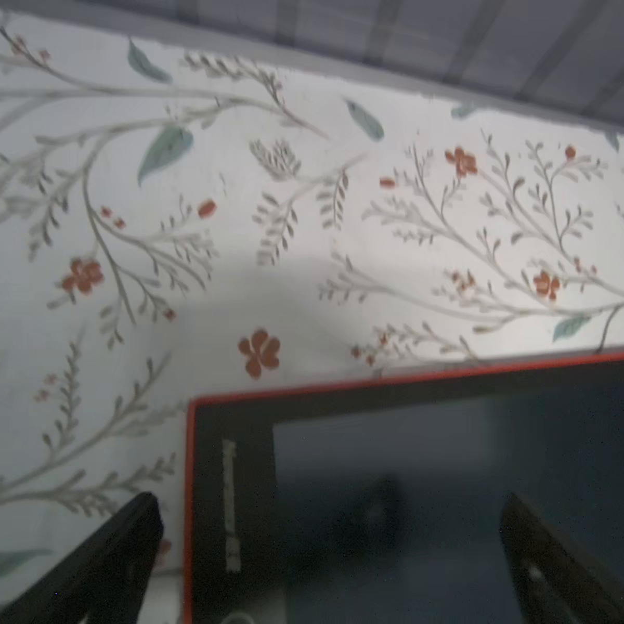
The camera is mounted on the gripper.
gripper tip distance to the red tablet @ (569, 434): 0.118 m
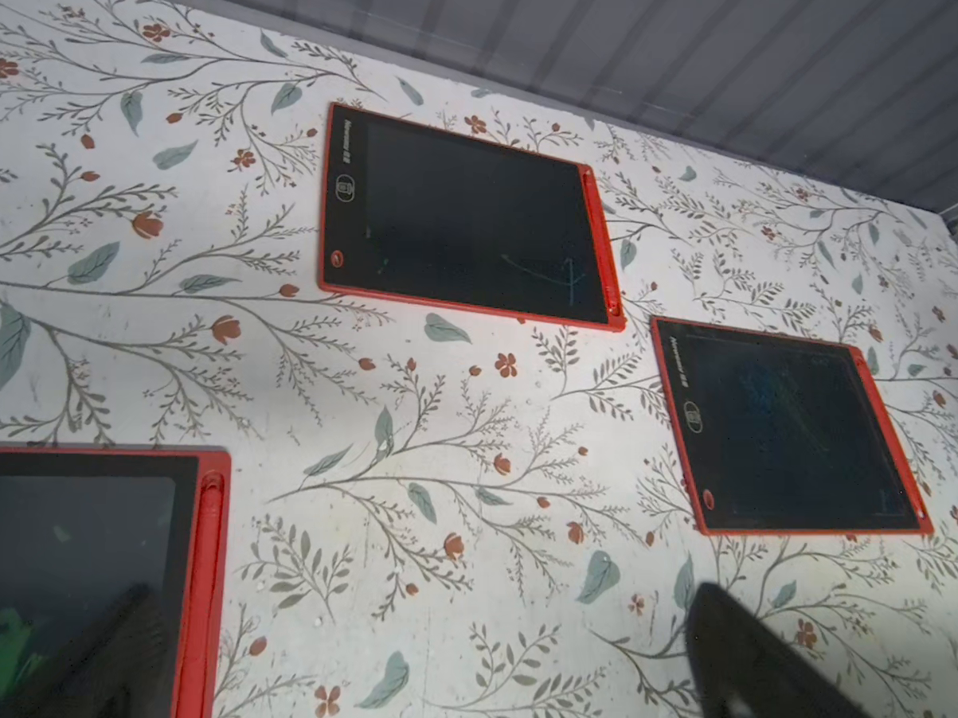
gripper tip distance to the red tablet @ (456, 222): 0.304 m
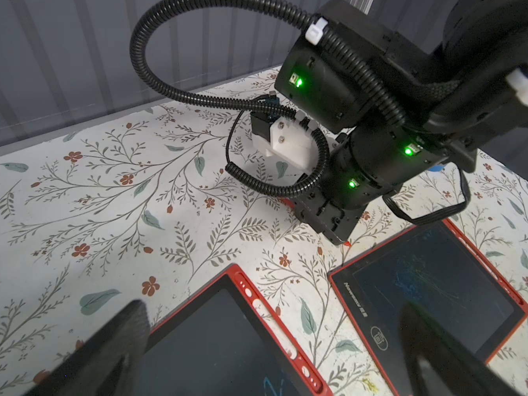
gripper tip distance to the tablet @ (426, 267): 0.317 m
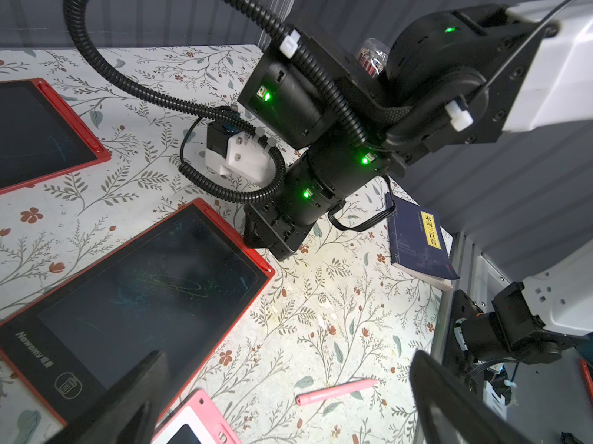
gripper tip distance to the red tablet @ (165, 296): 0.211 m
